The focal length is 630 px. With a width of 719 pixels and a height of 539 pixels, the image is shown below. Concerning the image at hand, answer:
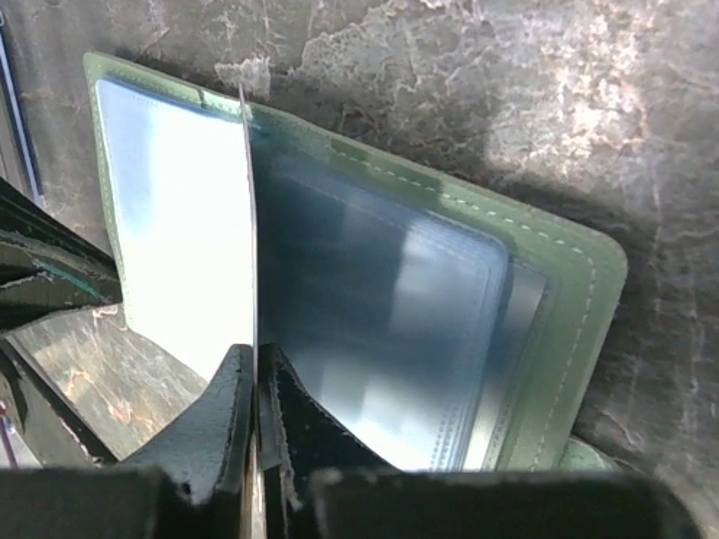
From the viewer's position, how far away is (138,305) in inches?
8.40

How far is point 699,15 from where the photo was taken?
0.08 m

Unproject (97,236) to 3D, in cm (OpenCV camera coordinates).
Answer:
(-10.5, -1.3, 23.8)

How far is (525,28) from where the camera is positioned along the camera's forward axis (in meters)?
0.10

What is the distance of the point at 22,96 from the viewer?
0.24 metres

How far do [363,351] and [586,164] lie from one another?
0.207 feet

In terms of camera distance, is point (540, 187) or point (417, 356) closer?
point (540, 187)

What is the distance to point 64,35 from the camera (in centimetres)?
19.5

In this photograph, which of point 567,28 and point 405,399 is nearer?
point 567,28

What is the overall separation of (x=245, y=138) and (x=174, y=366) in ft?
0.40

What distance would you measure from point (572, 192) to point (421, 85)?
0.104 feet

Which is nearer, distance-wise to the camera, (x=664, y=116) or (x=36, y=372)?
(x=664, y=116)

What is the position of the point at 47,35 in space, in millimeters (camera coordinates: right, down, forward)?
(-108, -81, 203)

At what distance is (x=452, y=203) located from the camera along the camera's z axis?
116 millimetres

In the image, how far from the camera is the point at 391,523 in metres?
0.03

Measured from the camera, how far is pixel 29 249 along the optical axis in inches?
7.36

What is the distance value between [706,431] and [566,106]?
2.13 inches

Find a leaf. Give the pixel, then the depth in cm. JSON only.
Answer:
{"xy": [181, 224], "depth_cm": 17.5}
